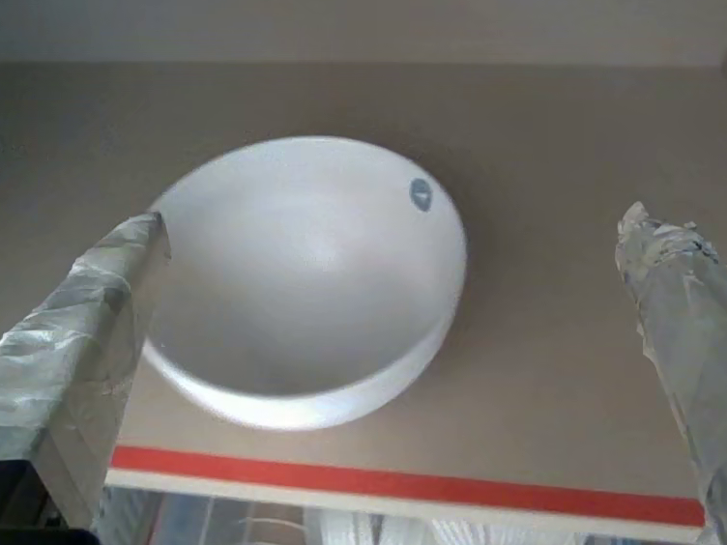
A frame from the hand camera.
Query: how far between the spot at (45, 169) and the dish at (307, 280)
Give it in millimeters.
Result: 182mm
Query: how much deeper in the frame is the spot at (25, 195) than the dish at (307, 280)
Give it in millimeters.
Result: 61mm
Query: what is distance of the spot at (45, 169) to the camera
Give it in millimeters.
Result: 339mm
